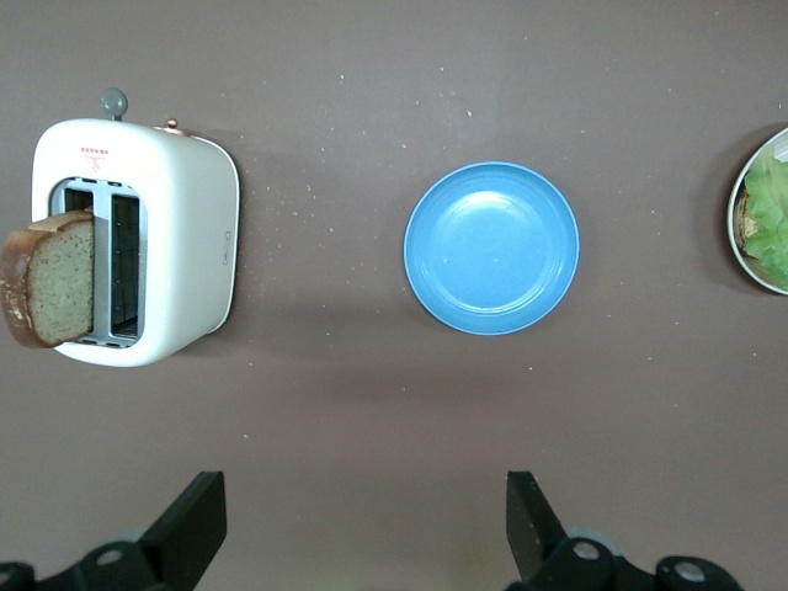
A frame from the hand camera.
Q1. After a quarter turn to the left, which edge would the toaster be closer to, the bottom or top?
A1. Bottom.

Q2. Would the toaster sit on the left once the photo is rotated through 180 degrees?
A2. No.

